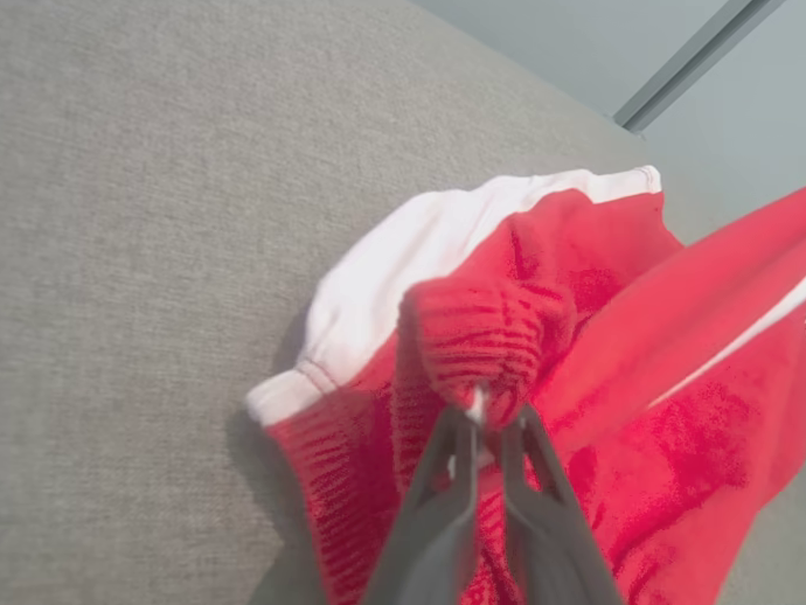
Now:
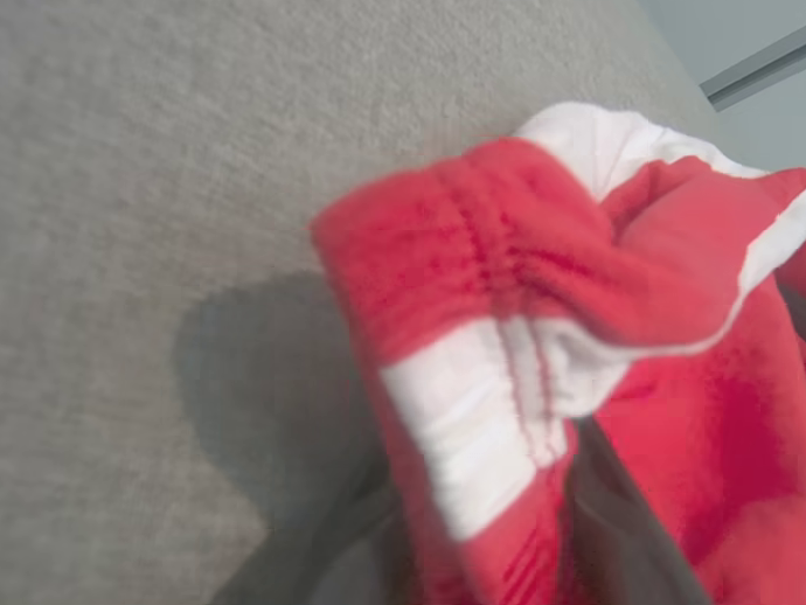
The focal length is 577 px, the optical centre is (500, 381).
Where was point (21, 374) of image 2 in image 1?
[61, 449]
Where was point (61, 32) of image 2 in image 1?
[49, 265]
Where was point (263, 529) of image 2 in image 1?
[219, 516]
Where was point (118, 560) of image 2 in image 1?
[131, 540]
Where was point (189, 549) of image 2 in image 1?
[173, 531]
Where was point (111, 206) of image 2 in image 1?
[94, 351]
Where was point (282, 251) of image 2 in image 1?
[204, 350]
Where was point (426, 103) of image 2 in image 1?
[299, 227]
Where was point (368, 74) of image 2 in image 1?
[249, 223]
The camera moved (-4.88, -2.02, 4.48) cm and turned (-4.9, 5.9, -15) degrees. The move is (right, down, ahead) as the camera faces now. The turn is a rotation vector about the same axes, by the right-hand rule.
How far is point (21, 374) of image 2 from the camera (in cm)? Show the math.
In image 1: (61, 449)
Lens distortion: too large to triangulate
Estimated depth ≈ 6.2 cm
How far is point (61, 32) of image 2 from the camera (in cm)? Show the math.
In image 1: (49, 265)
Lens distortion: too large to triangulate
Estimated depth ≈ 7.0 cm
